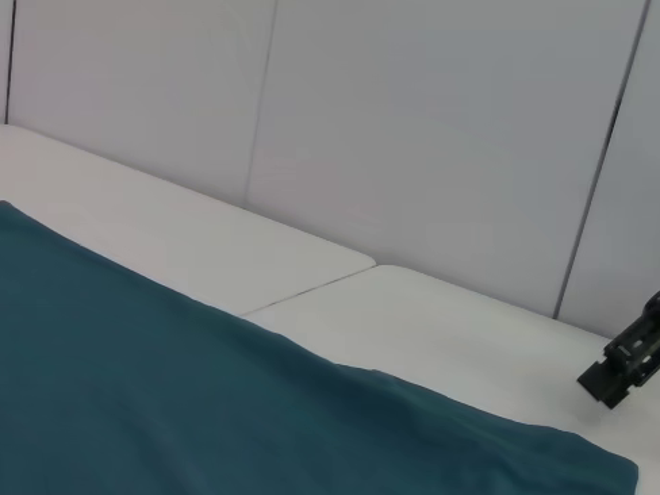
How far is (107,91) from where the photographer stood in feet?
3.42

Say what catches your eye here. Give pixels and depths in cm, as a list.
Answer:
- shirt [71,417]: 45.9 cm

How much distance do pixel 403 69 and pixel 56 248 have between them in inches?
15.24

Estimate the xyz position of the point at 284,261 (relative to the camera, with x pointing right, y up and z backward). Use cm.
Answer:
(-4.5, -1.4, -81.0)

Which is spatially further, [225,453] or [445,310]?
[445,310]

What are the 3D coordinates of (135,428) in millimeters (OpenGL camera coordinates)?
(-108, -101, -459)

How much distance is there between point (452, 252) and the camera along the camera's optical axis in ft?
2.80

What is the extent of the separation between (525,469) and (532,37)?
0.45 meters

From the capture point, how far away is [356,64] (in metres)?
0.88

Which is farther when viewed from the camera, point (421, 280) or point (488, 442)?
point (421, 280)

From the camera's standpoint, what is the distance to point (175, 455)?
0.44 meters

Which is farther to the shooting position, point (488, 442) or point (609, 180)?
point (609, 180)

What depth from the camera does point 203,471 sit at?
432 millimetres

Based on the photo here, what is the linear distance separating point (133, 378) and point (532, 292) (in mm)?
446

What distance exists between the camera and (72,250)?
27.75 inches

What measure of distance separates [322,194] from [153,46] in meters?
0.28

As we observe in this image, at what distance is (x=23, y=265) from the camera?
65.2 cm

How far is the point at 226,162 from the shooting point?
97.7 cm
